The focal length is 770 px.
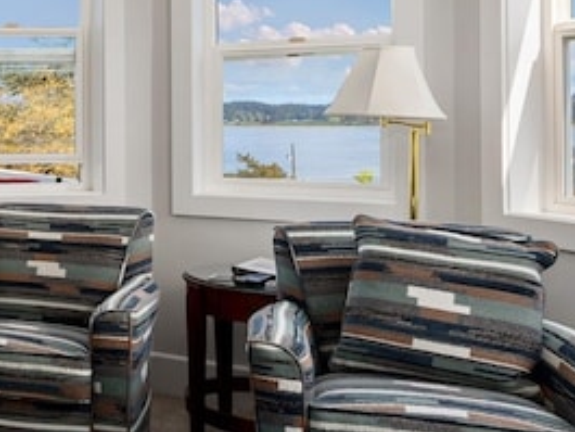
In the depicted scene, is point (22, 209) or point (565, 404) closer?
point (565, 404)

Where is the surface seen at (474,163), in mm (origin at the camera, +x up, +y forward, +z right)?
(215, 3189, 703)

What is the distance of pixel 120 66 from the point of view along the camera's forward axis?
11.3 feet

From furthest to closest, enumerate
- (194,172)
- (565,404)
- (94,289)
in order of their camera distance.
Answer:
(194,172) → (94,289) → (565,404)

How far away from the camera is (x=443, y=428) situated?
6.92 feet

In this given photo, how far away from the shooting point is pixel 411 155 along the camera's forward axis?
3044 mm

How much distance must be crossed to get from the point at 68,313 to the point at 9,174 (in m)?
0.90

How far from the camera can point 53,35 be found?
3.47 m

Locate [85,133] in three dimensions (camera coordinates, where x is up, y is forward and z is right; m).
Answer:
(0.39, 3.58, -0.96)

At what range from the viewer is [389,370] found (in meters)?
2.45

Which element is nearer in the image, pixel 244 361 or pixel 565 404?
pixel 565 404

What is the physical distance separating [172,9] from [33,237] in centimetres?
121

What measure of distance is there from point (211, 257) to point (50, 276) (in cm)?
81

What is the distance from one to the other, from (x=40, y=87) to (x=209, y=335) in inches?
55.3

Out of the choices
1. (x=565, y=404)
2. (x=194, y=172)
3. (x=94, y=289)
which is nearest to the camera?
(x=565, y=404)

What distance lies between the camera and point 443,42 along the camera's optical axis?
3187 millimetres

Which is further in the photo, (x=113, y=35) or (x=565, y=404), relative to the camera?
(x=113, y=35)

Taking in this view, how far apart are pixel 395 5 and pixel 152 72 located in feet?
3.63

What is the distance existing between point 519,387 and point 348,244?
0.66 meters

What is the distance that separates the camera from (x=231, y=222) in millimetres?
3521

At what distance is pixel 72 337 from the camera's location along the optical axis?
2734 millimetres

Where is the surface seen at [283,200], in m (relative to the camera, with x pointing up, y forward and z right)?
(0.07, 3.44, -0.03)

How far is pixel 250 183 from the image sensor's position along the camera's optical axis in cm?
358
